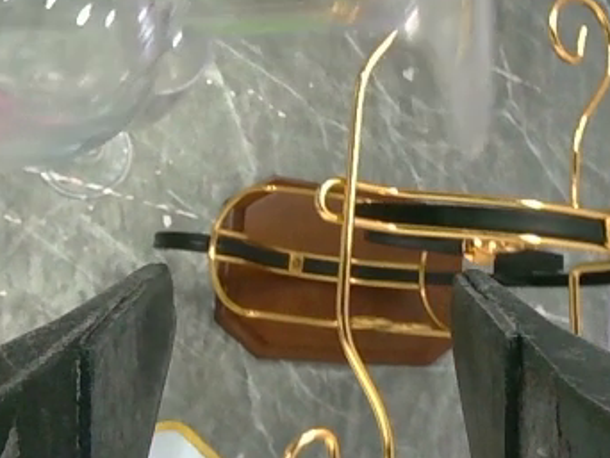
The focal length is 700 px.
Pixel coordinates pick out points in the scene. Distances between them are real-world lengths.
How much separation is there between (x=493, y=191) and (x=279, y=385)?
0.27 meters

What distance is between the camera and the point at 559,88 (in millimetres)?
705

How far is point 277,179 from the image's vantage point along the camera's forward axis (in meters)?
0.55

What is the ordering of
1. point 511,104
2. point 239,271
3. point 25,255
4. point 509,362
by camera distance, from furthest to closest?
point 511,104 > point 239,271 > point 25,255 > point 509,362

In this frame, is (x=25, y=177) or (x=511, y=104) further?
(x=511, y=104)

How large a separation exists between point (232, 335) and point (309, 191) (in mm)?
125

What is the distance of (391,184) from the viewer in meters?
0.60

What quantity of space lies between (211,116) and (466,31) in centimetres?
40.8

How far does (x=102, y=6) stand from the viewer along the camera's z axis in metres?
0.17

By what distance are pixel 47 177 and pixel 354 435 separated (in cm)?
29.9

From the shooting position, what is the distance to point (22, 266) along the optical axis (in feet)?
1.54

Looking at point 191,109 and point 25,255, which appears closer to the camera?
point 25,255

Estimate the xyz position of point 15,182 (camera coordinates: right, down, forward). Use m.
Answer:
(-0.193, -0.031, 0.476)

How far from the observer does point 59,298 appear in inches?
18.80

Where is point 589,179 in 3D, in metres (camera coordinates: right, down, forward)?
(0.292, -0.051, 0.704)

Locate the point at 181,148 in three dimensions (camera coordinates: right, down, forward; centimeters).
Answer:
(-9.2, -6.0, 52.7)

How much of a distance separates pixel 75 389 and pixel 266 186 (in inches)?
17.60

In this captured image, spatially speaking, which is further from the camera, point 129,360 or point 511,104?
point 511,104

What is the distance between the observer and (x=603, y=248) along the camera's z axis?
0.971ft

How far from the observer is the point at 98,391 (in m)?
0.10

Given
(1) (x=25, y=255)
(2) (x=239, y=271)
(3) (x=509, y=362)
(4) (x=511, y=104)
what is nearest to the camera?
(3) (x=509, y=362)

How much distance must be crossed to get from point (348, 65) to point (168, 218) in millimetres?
209

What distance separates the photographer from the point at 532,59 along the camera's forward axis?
694 millimetres
